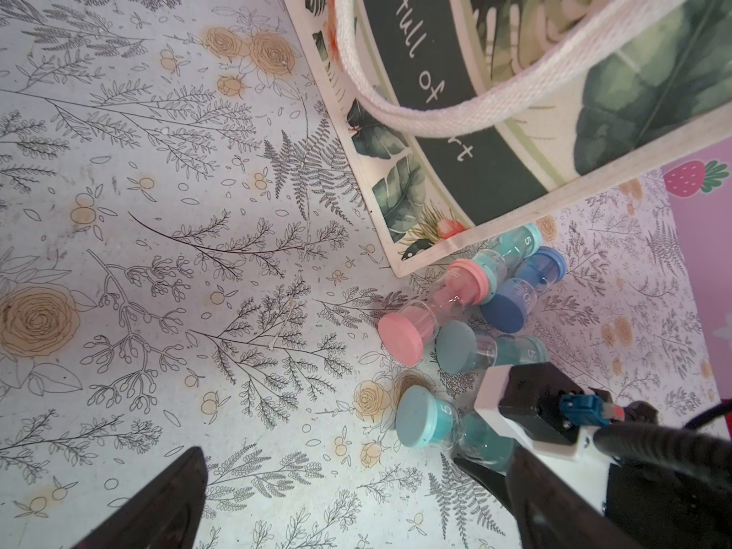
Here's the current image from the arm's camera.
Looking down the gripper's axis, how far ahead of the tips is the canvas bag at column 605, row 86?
9.6 centimeters
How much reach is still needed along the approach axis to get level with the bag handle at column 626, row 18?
7.2 centimeters
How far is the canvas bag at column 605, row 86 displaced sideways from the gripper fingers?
right by 10.8 centimeters
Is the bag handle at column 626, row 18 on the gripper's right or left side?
right
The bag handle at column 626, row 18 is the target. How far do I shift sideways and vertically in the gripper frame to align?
right by 9.2 centimeters, then up by 11.7 centimeters
